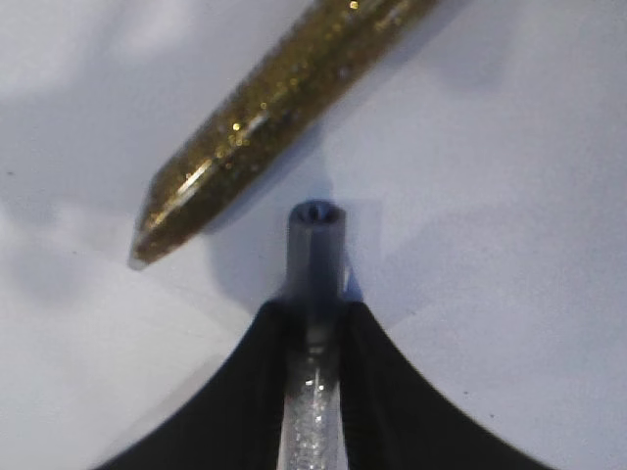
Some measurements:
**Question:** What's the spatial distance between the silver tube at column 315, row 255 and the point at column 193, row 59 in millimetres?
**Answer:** Best guess: 44 mm.

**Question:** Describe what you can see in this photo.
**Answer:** A gold, sparkly object with a tapered end lies diagonally on a pale, slightly bluish white surface. Near it is a slim grey rod with a hole in its end, with dark gripper-like fingers on either side at the bottom of the view. The picture is somewhat blurry, with soft shadows on the surface.

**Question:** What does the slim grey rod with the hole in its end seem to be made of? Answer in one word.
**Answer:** Metal

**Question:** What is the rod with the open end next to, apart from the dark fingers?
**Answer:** A gold, glittery tapered object

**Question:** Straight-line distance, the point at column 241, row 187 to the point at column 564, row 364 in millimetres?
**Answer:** They're about 100 mm apart.

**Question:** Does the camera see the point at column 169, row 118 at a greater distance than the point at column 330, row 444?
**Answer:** No

